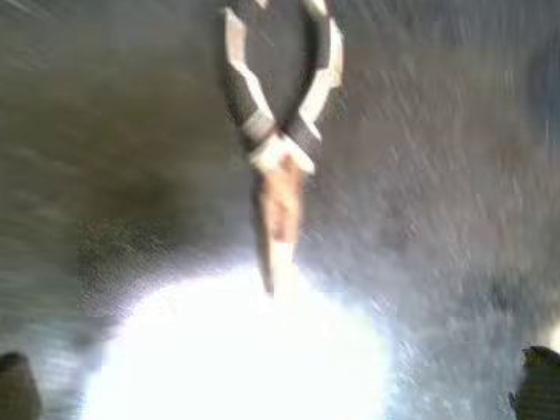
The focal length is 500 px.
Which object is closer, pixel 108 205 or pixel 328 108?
pixel 108 205

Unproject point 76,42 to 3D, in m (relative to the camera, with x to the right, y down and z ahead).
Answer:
(-0.100, -0.082, 0.238)

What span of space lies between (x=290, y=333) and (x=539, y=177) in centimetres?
18.4

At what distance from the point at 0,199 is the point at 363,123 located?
0.621 feet

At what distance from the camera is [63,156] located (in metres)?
0.23

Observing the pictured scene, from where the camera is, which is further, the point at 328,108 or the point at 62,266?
the point at 328,108

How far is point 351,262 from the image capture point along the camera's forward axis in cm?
27.5

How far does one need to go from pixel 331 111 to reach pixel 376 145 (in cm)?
3.2

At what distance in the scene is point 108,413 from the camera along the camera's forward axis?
9.30 inches

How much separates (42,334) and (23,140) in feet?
0.30

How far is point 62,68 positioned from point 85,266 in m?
0.10

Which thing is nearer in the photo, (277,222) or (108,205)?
(108,205)

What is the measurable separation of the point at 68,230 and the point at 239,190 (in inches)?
3.37

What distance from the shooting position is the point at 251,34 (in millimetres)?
261

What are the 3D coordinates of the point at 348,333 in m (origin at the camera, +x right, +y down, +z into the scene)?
(0.037, 0.067, 0.273)

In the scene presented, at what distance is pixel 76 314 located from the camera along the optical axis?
9.20 inches

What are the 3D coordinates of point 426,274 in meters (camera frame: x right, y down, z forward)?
(0.083, 0.037, 0.288)

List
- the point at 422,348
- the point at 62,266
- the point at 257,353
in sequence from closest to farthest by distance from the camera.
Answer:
the point at 62,266 < the point at 257,353 < the point at 422,348

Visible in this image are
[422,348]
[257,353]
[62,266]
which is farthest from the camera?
[422,348]

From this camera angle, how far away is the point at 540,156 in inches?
12.35

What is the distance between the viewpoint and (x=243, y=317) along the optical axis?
257mm

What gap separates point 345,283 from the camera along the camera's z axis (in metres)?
0.27

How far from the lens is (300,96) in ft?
0.88
